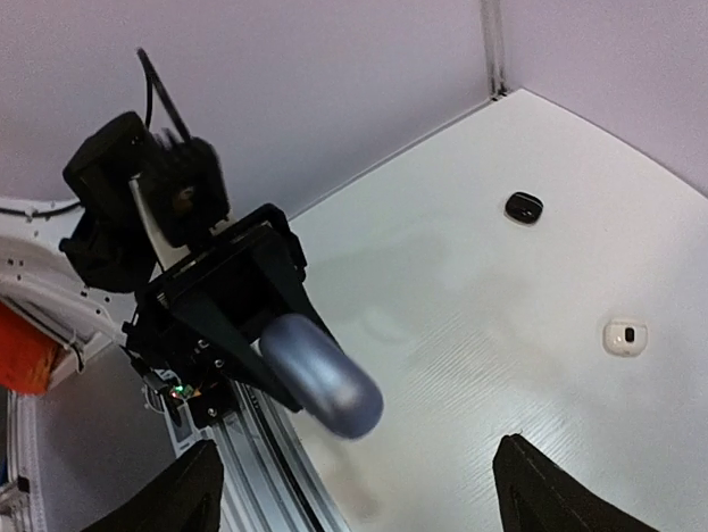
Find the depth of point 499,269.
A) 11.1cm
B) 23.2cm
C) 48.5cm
C
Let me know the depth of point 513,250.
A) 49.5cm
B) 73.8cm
A
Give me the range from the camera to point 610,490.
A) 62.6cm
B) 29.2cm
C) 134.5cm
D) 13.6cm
B
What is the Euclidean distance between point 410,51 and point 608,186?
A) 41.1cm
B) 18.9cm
A
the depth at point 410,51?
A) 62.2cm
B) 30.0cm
A
